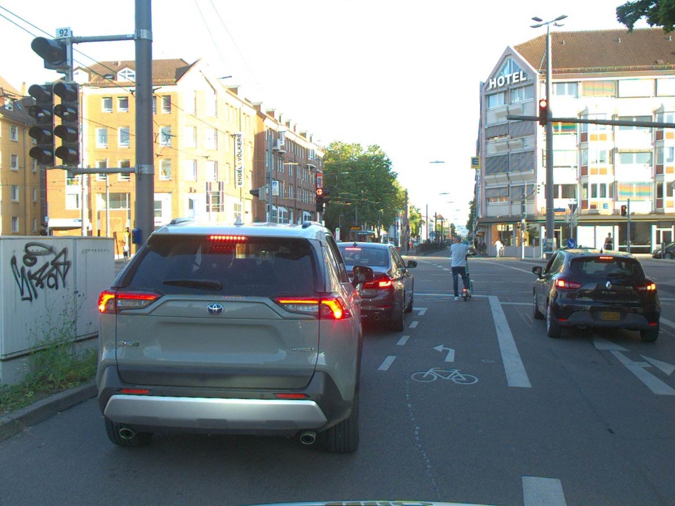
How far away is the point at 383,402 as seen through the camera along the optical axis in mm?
6630

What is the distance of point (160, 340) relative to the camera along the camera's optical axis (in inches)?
169

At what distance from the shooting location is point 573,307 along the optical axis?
10.9 metres

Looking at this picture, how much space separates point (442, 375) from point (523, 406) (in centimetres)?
170

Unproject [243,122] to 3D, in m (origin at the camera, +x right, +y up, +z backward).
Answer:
(-10.98, 14.59, -79.87)

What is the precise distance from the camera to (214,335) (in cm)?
421

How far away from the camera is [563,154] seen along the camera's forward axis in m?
64.0

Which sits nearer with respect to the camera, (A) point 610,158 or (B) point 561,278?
(B) point 561,278

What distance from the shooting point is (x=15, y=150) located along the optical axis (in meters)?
76.9

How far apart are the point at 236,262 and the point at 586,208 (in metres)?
64.2

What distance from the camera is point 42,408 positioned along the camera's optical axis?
18.9 ft

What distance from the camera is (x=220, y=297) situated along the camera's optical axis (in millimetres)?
4243

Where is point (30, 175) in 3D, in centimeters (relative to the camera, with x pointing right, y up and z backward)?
(-3564, 860, -7934)

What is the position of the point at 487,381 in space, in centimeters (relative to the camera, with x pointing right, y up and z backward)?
(171, -140, -775)

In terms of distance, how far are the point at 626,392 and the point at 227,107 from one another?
70685 millimetres

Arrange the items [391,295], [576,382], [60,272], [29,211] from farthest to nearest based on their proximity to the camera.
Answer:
1. [29,211]
2. [391,295]
3. [576,382]
4. [60,272]

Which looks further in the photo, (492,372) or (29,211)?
(29,211)

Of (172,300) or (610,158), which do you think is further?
(610,158)

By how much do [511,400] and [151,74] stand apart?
6411mm

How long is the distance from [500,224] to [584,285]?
193 ft

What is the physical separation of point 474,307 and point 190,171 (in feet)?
219

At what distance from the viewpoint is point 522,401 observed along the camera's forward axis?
6.84 meters

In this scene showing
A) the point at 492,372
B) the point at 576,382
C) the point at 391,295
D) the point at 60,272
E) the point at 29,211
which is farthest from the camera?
the point at 29,211
